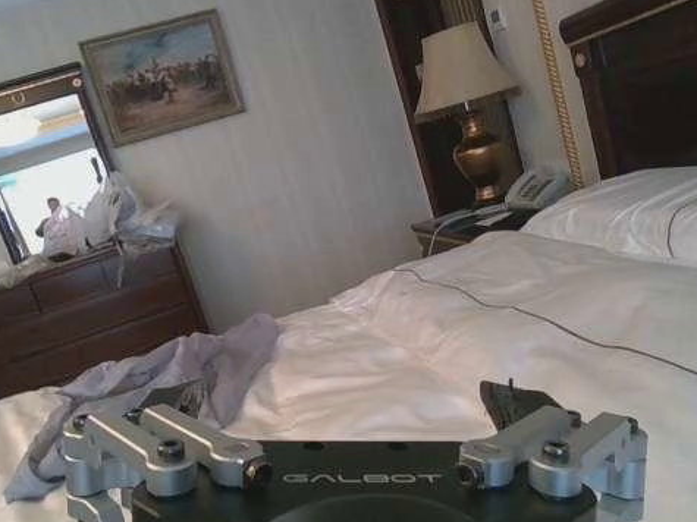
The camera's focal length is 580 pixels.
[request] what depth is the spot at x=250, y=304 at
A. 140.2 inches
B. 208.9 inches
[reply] A.
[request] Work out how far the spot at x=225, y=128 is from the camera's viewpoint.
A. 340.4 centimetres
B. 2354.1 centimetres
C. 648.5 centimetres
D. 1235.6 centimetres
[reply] A.
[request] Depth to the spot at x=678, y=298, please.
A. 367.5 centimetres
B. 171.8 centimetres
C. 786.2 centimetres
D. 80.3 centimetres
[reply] D.
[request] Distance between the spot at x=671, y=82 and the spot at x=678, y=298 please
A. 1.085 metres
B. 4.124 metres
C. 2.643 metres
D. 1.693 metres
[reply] A.
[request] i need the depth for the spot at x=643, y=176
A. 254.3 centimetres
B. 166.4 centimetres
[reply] B.
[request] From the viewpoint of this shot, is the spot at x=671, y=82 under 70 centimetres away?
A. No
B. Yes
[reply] A.
